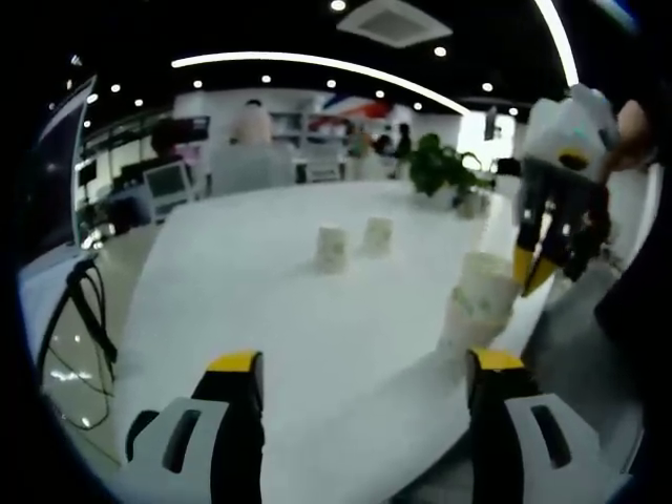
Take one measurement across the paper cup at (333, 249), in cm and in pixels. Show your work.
True size ≈ 5.2 cm
Edge pixels: (317, 249), (345, 249)
Apparent size = 345 − 317 = 28 px
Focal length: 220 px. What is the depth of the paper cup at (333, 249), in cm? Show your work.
Distance = focal length × true size / apparent size = 220 × 5.2 / 28 = 40.9 cm
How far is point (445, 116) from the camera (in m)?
4.902
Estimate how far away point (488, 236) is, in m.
0.670
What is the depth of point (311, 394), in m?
0.200
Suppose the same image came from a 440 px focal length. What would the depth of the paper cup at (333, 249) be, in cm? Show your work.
Distance = focal length × true size / apparent size = 440 × 5.2 / 28 = 81.7 cm
